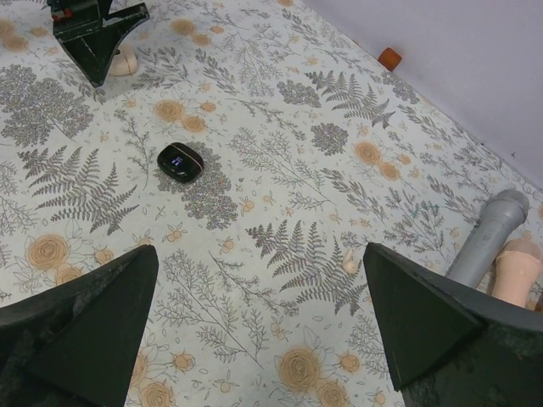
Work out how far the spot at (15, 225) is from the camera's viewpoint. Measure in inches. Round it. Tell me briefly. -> Roughly 15 inches.
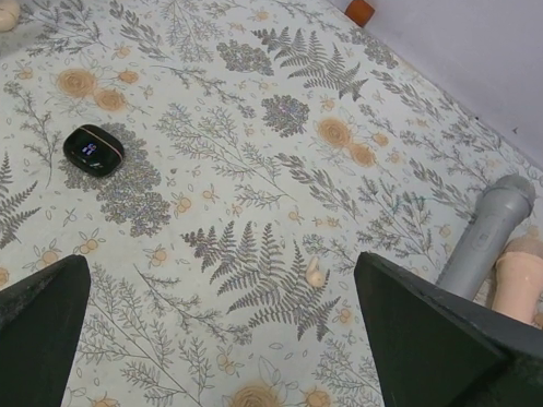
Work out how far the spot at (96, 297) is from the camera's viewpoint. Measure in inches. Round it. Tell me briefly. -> Roughly 15 inches.
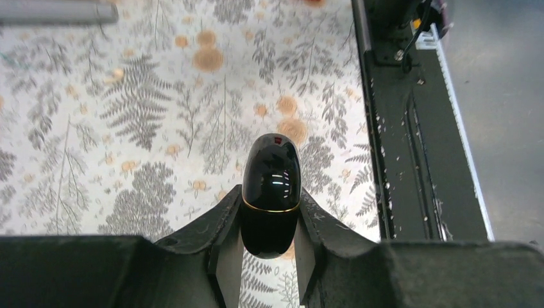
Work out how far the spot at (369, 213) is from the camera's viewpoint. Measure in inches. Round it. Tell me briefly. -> Roughly 14 inches.
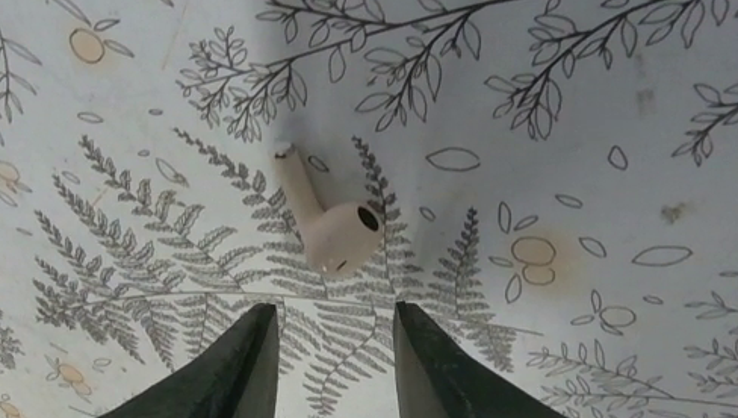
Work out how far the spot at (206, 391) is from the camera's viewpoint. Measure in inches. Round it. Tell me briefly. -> Roughly 4 inches.
